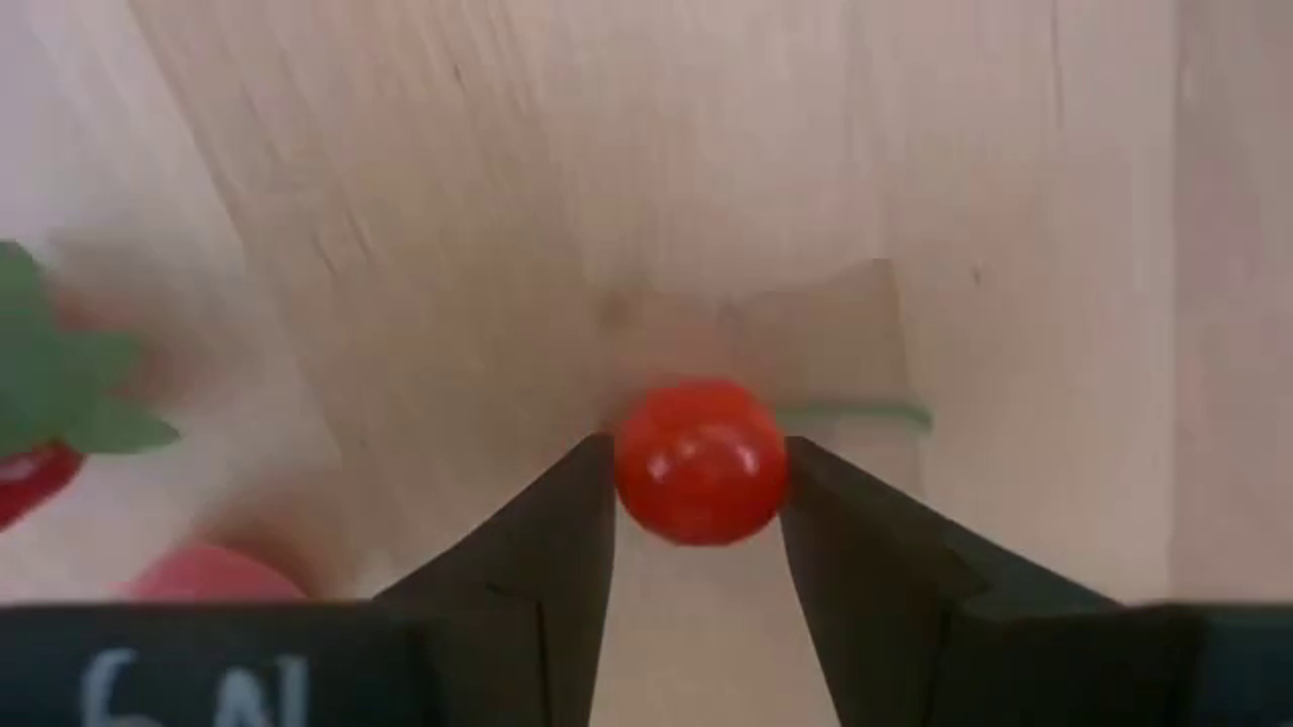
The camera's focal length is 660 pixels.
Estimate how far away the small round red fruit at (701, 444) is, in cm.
9.9
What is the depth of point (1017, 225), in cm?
10.5
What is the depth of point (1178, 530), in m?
0.124
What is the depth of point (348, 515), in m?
0.111
